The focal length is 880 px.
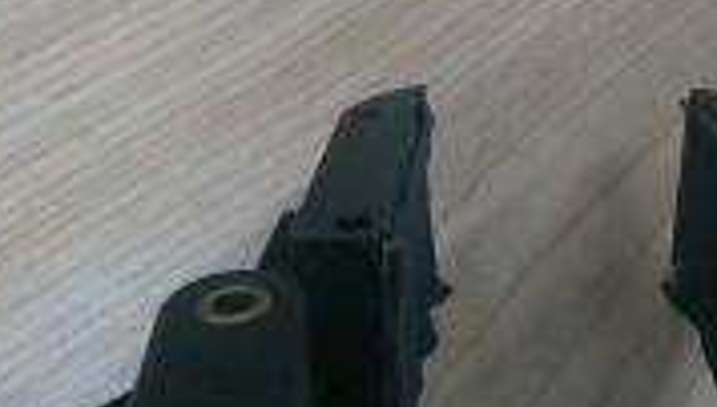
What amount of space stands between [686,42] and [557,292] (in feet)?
0.149

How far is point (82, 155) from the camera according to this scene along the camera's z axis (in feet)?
0.429

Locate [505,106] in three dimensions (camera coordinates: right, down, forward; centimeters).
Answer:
(2.2, -1.4, 12.5)

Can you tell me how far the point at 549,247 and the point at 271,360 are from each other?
5.7cm

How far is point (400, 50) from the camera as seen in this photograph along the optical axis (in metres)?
0.132

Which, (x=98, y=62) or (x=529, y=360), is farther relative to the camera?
(x=98, y=62)

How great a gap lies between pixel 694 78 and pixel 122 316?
0.281ft

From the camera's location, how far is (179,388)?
0.064 meters

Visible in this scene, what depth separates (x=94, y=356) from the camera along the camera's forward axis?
0.116 m

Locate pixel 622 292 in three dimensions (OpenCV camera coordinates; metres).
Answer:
(0.034, 0.011, 0.110)

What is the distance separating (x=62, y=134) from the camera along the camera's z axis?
0.133m

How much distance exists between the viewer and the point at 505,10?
133mm

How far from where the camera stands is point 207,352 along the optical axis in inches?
2.66

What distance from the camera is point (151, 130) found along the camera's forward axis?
0.131 m

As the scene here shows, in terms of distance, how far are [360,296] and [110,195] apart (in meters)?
0.063

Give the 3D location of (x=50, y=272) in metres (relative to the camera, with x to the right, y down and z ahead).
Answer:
(-0.040, 0.009, 0.123)

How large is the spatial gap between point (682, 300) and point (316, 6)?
0.234 ft

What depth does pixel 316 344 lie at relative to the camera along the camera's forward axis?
0.077 meters

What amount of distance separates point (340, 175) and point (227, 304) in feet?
0.054
